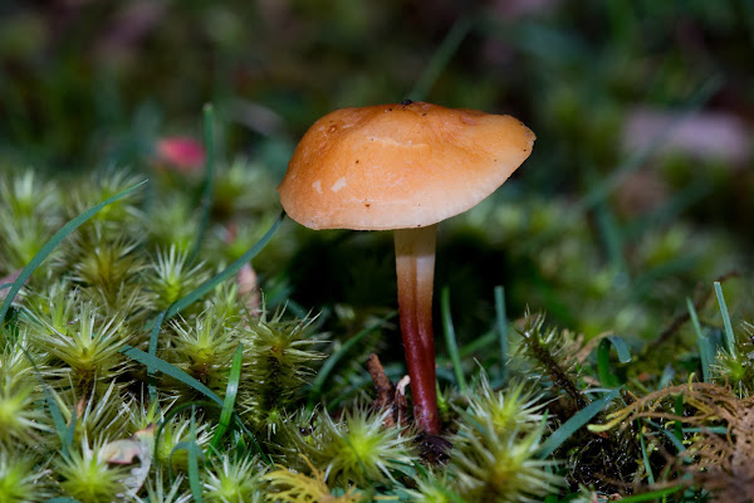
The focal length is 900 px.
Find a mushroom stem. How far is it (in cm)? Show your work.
Pixel: (417, 318)
Endpoints: (412, 230), (427, 431)
Size in pixels = sqrt((427 - 412)**2 + (431 - 230)**2) = 202 px
Real size ~ 4.0 cm
Distance = focal length * real size / size in pixels = 900 * 4.0 / 202 = 17.8 cm
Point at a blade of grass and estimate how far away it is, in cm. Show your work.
Pixel: (205, 291)
Endpoints: (147, 366), (284, 213)
Size in pixels = sqrt((284 - 147)**2 + (366 - 213)**2) = 205 px
Real size ~ 4.1 cm
Distance = focal length * real size / size in pixels = 900 * 4.1 / 205 = 18.0 cm
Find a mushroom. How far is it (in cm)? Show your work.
Pixel: (404, 196)
Endpoints: (398, 106), (424, 430)
Size in pixels = sqrt((424 - 398)**2 + (430 - 106)**2) = 325 px
Real size ~ 5.9 cm
Distance = focal length * real size / size in pixels = 900 * 5.9 / 325 = 16.3 cm
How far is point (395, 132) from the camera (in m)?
0.165
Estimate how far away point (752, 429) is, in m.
0.154
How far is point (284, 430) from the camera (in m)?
0.169
